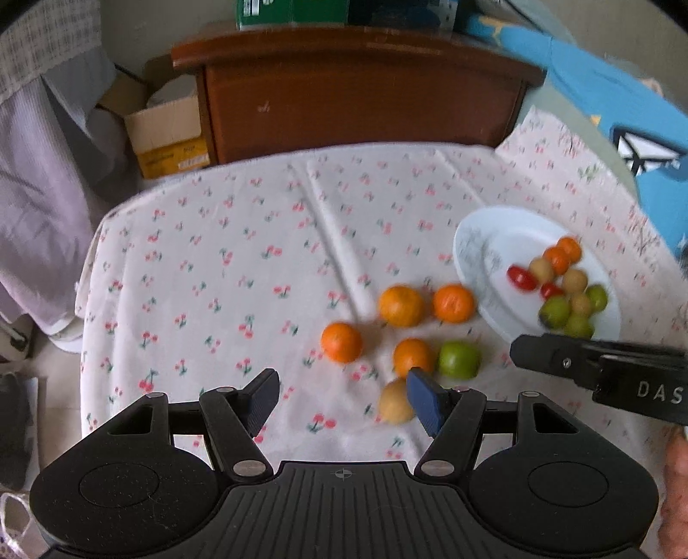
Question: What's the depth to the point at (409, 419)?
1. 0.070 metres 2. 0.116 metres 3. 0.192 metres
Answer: 3

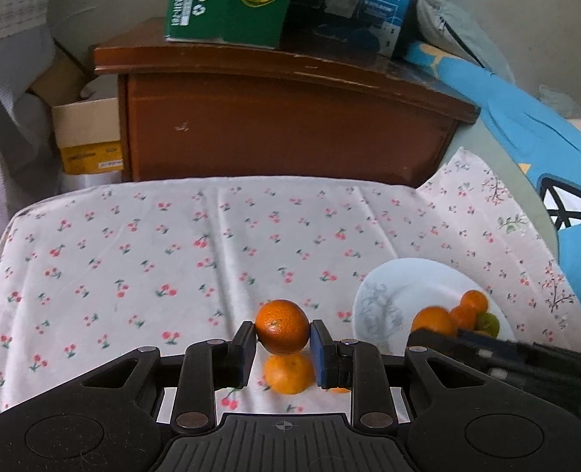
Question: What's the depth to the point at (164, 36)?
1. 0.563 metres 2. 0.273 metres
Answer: 2

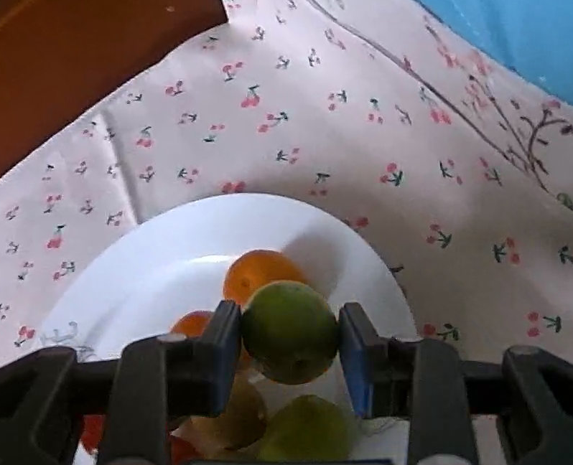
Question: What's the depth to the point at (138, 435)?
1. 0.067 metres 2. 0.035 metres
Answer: 1

